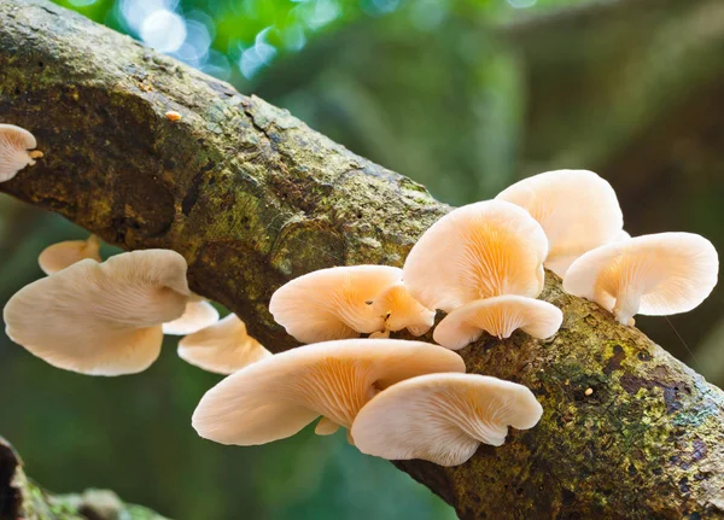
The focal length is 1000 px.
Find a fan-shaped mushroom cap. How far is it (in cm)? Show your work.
Position in the image: (313, 387)
Edges: (192, 421), (455, 354)
Size in the image = sqrt((455 - 192)^2 + (421 - 354)^2) = 271 px
Real size: about 7.2 cm
Depth = focal length * real size / size in the image = 1000 * 7.2 / 271 = 26.6 cm
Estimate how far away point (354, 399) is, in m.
0.270
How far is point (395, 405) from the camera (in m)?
0.252
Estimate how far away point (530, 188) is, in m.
0.289
